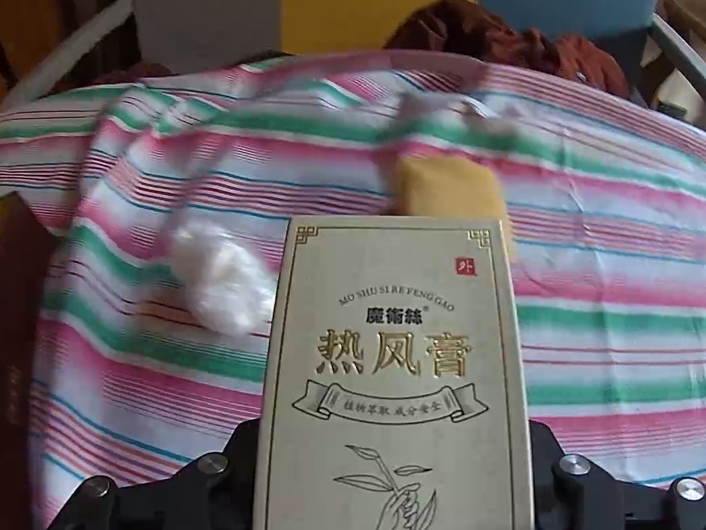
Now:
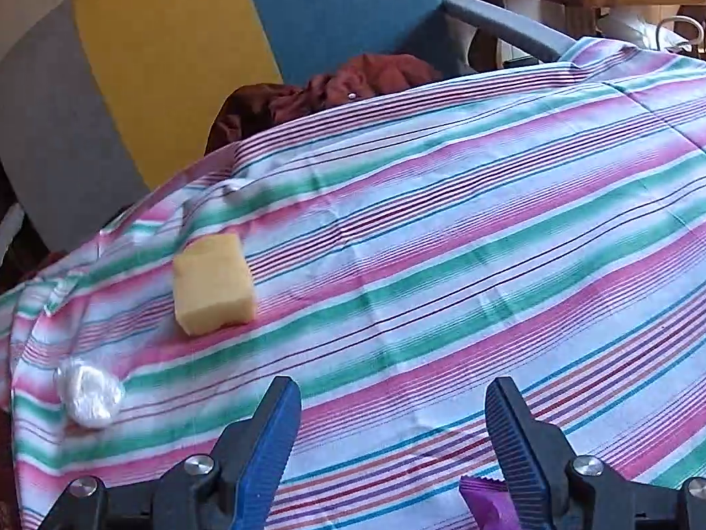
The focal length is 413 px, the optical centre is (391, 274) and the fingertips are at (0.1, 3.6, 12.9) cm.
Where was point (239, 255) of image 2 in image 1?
[500, 202]
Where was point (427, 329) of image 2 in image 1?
[648, 378]
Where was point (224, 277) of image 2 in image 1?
[482, 221]
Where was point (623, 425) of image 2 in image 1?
out of view
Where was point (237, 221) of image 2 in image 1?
[468, 149]
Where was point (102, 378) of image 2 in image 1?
[252, 268]
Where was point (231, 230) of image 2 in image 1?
[459, 156]
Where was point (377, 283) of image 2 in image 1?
[615, 306]
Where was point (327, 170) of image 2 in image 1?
[575, 150]
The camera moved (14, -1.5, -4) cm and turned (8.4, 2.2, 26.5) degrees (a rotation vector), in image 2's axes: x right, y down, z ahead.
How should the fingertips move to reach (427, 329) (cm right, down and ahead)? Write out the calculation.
Match in image 1: (648, 378)
Lens distortion: too large to triangulate
Depth ≈ 24.2 cm
Right of the camera = (x − centre x) × depth ÷ focal length = (427 − 391) × 24.2 ÷ 413 = 2.1 cm
Down from the camera = (y − centre y) × depth ÷ focal length = (329 − 274) × 24.2 ÷ 413 = 3.2 cm
From the fingertips = (right, down, depth) − fingertips = (2.1, 3.2, 24.2) − (0.1, 3.6, 12.9) = (2.0, -0.4, 11.3) cm
Would the fingertips close on that exact spot? no
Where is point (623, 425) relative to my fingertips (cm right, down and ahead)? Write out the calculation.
Match in image 1: out of view, so can't triangulate
Depth ≈ 17.6 cm
Right of the camera ≈ 11.8 cm
Down from the camera ≈ 7.7 cm
From the fingertips = (right, down, depth) − fingertips = (11.8, 7.7, 17.6) − (0.1, 3.6, 12.9) = (11.7, 4.1, 4.7) cm
Would the fingertips close on that exact spot? no
